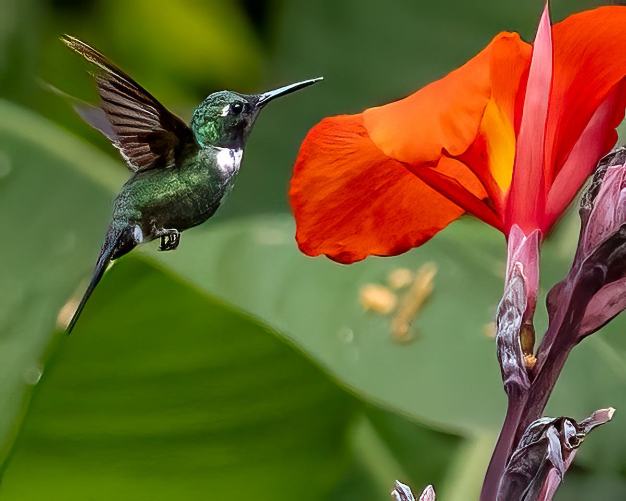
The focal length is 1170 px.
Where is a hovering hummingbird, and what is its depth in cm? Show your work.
Location: (166, 157)
Opposite edges: (71, 331), (213, 93)
Size in pixels = sqrt((213 - 71)**2 + (331 - 93)**2) = 277 px
Actual size ~ 6.7 cm
Distance from the camera = focal length * actual size / size in pixels = 1170 * 6.7 / 277 = 28.3 cm
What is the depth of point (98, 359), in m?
0.40
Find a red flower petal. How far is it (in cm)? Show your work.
Location: (363, 195)
Opposite edges: (293, 175), (453, 219)
Size in pixels = sqrt((453 - 293)**2 + (219 - 175)**2) = 166 px
Actual size ~ 4.3 cm
Distance from the camera = focal length * actual size / size in pixels = 1170 * 4.3 / 166 = 30.3 cm
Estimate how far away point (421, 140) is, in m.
0.24
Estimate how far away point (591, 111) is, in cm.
26.5
